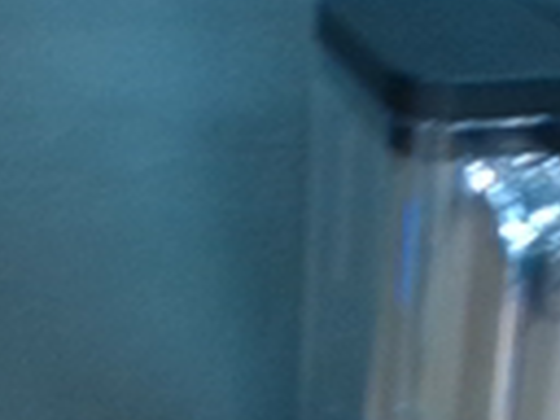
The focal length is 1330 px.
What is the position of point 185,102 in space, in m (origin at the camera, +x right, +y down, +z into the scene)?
(-0.045, -0.052, 0.649)

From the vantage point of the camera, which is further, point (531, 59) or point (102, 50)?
point (102, 50)

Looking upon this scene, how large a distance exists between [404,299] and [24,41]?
247 mm

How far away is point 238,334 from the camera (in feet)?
2.323

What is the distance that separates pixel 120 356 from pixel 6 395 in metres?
0.063

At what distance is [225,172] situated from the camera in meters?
0.669

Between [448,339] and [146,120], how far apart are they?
0.775 ft

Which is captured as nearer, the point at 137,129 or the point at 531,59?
the point at 531,59

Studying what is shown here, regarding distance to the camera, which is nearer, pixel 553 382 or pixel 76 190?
pixel 553 382

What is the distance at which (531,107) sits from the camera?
44.3cm

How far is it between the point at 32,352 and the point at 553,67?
0.339 meters

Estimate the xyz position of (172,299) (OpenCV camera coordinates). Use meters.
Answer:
(-0.055, 0.046, 0.688)

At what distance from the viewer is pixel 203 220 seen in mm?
676

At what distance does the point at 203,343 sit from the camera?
0.704 m

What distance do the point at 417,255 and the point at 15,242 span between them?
0.868ft

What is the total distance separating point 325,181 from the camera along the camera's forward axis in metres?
0.526

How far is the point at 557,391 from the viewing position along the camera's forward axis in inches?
17.39

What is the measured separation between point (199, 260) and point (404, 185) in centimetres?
24.9

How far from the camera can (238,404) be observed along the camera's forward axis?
72.5 centimetres

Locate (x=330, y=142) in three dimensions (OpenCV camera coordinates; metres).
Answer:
(0.019, -0.026, 0.515)

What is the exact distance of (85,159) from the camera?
645 millimetres
